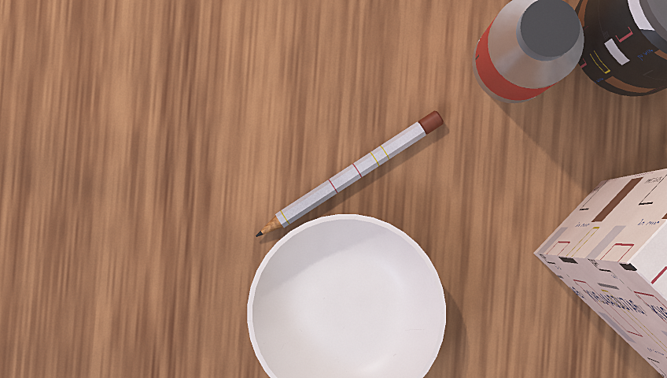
- Distance of the spot at pixel [290, 364] from the lens?
(1) 79.1 in (2) 24.5 in (3) 44.0 in (4) 13.6 in
- (2) 24.5 in
- Next, the distance between the bottle @ [528, 49] and the spot at pixel [401, 181].
(1) 5.4 in (2) 2.8 in (3) 1.5 in
- (1) 5.4 in
- Which lies at the greater depth: the pencil @ [354, 172] or the bottle @ [528, 49]?
(1) the pencil (2) the bottle
- (1) the pencil
- Give me the direct distance from the pencil @ [354, 172] to the bowl @ [346, 302].
(1) 3.1 in (2) 1.5 in (3) 0.7 in (4) 6.2 in
- (1) 3.1 in
